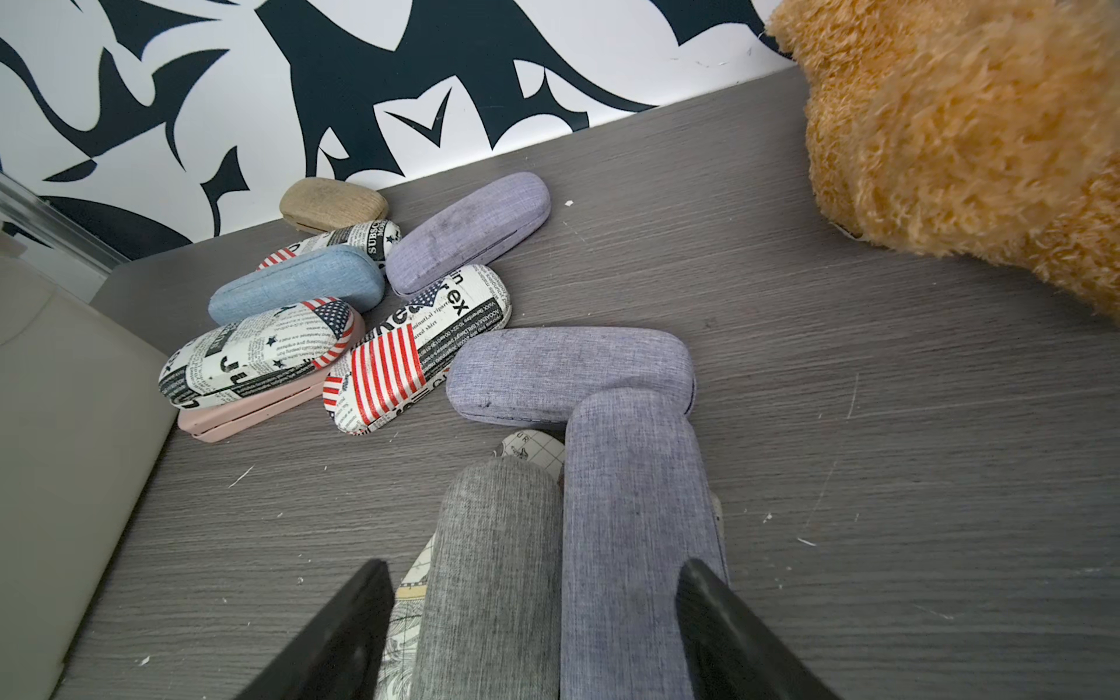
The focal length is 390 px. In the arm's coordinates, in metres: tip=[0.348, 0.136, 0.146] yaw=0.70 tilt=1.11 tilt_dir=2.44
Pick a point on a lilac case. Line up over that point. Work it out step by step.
Lilac case: at (631, 546)
Spot straight below the gripper: (596, 601)
Gap right in the picture ≈ 0.014 m
Gap up in the picture ≈ 0.017 m
Picture right, in the arm's axes = (cos(yaw), sin(yaw)) = (cos(0.70), sin(0.70)) = (0.765, 0.644)
Picture up, in the arm's axes = (-sin(yaw), cos(yaw)) = (-0.644, 0.765)
Move = gap right × picture right + gap up × picture up = 0.014 × (0.765, 0.644) + 0.017 × (-0.644, 0.765) = (0.000, 0.022) m
Goal = tip + move = (0.348, 0.136) + (0.000, 0.022) = (0.348, 0.158) m
Length of the move = √(0.000² + 0.022²) = 0.022 m
Lined up before the move (within 0.02 m)? 0.022 ≥ 0.02, so no
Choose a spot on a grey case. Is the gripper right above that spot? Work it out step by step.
Grey case: at (491, 583)
Spot straight below the gripper: (596, 601)
Gap right in the picture ≈ -0.042 m
Gap up in the picture ≈ 0.007 m
Picture right, in the arm's axes = (cos(yaw), sin(yaw)) = (cos(0.70), sin(0.70)) = (0.765, 0.644)
Picture up, in the arm's axes = (-sin(yaw), cos(yaw)) = (-0.644, 0.765)
Move = gap right × picture right + gap up × picture up = -0.042 × (0.765, 0.644) + 0.007 × (-0.644, 0.765) = (-0.037, -0.022) m
Goal = tip + move = (0.348, 0.136) + (-0.037, -0.022) = (0.311, 0.114) m
Length of the move = √((-0.037)² + (-0.022)²) = 0.043 m
Lined up (within 0.02 m)? 0.043 ≥ 0.02, so no
